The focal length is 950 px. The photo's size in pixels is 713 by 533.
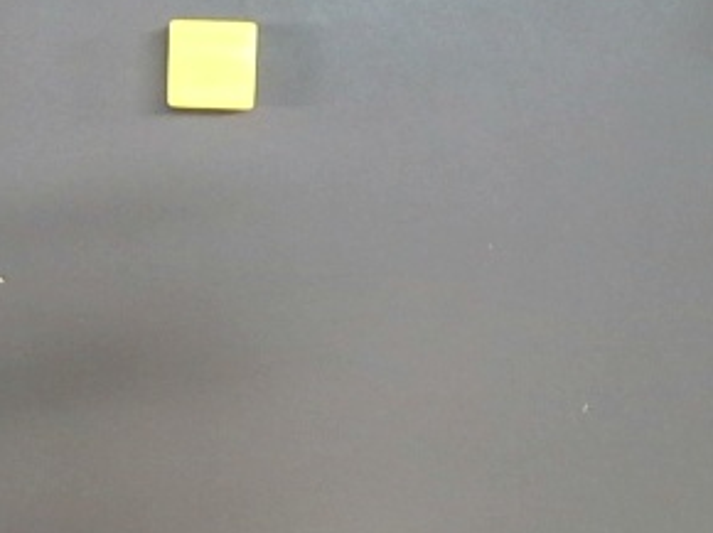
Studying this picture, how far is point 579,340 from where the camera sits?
0.641m

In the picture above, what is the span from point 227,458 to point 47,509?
126 millimetres

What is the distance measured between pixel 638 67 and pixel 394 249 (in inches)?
7.35

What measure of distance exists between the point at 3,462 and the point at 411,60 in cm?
37.1

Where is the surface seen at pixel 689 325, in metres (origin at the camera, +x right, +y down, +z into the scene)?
(0.214, 0.038, 0.648)

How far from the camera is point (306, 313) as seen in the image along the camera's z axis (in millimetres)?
615

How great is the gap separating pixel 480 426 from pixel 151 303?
0.231 metres

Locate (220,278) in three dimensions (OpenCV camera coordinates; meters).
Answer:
(-0.088, 0.008, 0.603)

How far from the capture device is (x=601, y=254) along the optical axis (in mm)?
631

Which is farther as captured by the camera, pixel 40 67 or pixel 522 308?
pixel 522 308

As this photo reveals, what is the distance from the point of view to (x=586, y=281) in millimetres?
634

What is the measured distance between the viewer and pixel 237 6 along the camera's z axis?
57.1 cm

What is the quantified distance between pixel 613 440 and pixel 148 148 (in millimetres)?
361

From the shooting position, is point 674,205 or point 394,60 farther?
point 674,205

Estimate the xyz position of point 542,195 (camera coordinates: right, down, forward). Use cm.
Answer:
(11.5, -4.5, 61.9)

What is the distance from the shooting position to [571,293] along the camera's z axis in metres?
0.634

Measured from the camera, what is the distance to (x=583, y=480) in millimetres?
662

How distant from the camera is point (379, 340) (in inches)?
24.59

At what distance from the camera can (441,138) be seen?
60.4 cm

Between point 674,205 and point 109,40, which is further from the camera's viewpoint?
point 674,205

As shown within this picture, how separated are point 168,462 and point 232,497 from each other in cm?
4.9
